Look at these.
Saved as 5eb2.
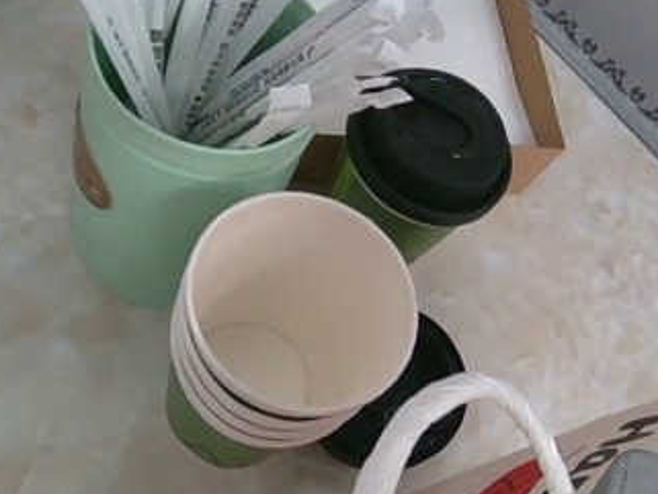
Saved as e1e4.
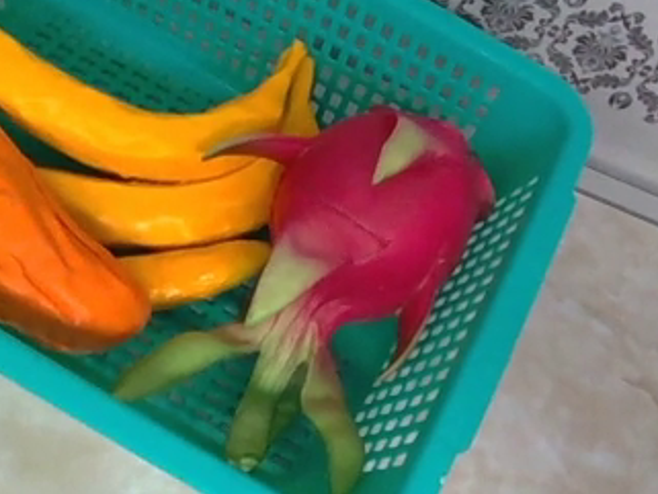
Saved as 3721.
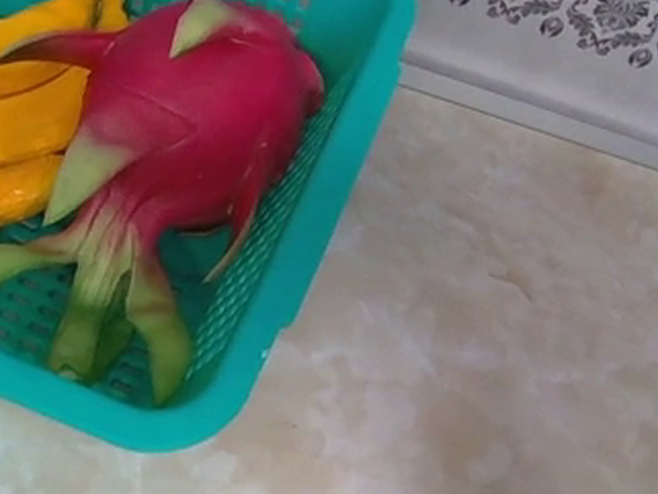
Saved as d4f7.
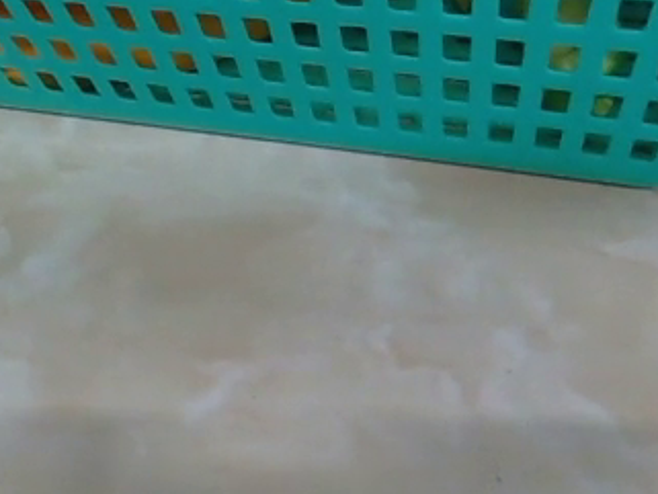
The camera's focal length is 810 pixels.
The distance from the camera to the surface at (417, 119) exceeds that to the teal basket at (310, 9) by 34 mm.
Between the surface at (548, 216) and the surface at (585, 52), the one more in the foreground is the surface at (585, 52).
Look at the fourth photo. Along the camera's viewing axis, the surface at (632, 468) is 154 mm out.
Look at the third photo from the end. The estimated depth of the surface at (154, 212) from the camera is 404 mm.
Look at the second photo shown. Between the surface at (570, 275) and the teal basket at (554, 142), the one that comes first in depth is the teal basket at (554, 142).
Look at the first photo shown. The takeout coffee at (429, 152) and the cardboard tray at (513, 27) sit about 228 mm from each other.
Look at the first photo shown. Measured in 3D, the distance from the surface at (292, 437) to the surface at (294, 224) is 84 mm.
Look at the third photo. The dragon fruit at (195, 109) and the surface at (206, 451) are 151 mm apart.
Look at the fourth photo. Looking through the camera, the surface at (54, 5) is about 180 mm away.
